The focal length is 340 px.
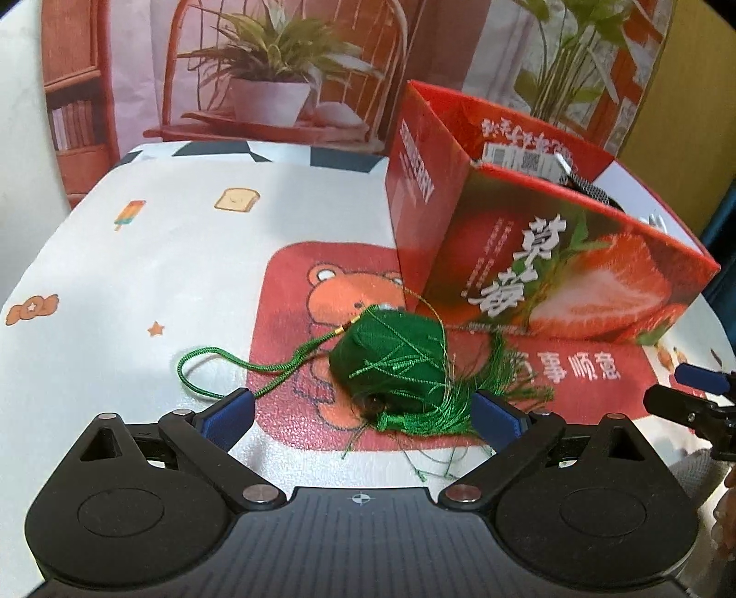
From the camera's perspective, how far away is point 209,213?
0.299m

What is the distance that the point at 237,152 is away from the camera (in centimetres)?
40.2

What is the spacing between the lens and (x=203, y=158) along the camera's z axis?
0.377m

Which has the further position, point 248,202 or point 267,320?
point 248,202

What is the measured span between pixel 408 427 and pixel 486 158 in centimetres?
32.5

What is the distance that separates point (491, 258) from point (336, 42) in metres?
0.472

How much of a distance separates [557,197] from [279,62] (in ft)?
1.657

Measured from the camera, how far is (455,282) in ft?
0.701

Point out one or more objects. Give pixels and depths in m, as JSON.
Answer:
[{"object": "green pouch", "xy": [391, 364], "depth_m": 0.166}]

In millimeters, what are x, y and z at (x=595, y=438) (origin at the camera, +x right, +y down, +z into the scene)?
(61, 34, 71)

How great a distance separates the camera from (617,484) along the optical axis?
0.168 feet

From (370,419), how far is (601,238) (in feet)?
0.615

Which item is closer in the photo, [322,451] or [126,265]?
[322,451]

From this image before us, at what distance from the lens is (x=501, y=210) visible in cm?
17.2

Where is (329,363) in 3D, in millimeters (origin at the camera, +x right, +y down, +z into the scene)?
(-19, 31, 196)

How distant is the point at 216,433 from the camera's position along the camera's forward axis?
10.1 centimetres

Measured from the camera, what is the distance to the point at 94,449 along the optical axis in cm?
6.8

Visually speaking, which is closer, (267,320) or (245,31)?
(267,320)
